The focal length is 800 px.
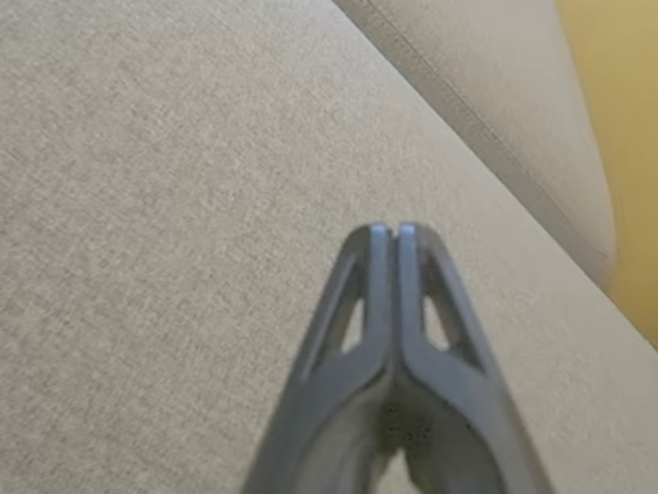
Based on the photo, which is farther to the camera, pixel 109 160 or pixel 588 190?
pixel 588 190

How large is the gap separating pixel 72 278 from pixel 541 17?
88.0 centimetres

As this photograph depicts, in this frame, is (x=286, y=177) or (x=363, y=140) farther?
(x=363, y=140)

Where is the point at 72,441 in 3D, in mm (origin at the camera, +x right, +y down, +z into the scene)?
(-56, 42, 183)

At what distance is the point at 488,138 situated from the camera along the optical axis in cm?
68.7

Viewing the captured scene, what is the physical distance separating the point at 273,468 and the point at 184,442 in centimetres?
13.9

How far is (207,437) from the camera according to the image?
0.688 feet

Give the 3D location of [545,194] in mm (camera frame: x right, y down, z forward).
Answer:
(201, -49, 727)

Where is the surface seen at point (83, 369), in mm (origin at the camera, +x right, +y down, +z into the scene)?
(-57, 28, 192)

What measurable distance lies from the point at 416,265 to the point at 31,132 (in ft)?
0.497

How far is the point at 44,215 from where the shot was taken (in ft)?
0.667

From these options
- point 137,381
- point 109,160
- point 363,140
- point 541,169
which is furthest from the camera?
point 541,169

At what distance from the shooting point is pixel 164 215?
234 mm

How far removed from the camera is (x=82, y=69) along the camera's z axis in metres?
0.237

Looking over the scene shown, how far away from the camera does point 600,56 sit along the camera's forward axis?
3.769 ft

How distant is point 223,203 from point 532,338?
7.39 inches

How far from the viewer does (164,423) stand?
0.203 meters

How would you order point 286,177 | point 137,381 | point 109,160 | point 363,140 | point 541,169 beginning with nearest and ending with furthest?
point 137,381 < point 109,160 < point 286,177 < point 363,140 < point 541,169

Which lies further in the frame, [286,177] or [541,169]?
[541,169]

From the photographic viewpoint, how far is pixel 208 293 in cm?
23.2

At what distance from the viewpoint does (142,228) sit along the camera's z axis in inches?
8.85

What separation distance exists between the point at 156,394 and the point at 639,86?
981 millimetres

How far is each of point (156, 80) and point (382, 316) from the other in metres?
0.196
